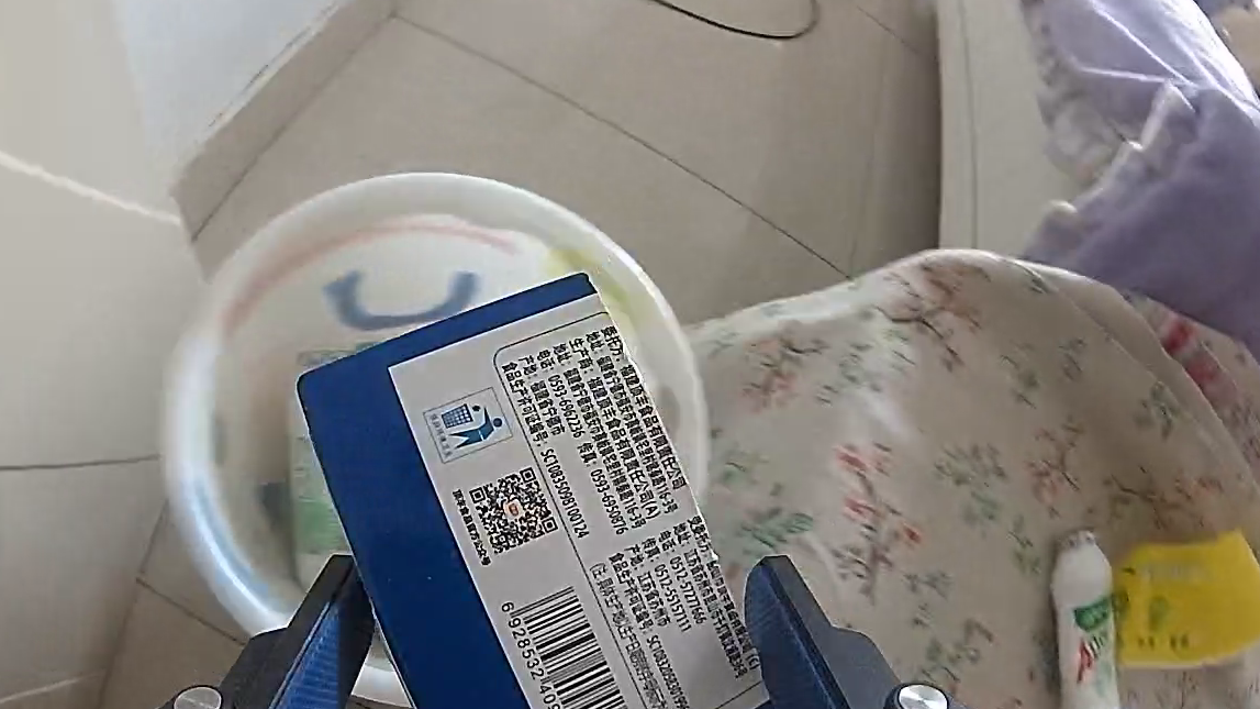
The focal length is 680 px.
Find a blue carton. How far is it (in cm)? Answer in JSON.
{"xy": [525, 565], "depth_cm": 10.7}
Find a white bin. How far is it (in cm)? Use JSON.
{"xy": [223, 411], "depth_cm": 23.8}
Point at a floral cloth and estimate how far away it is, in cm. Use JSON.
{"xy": [893, 444], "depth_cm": 26.5}
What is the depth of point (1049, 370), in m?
0.297
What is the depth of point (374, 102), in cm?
61.7
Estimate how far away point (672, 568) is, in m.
0.112
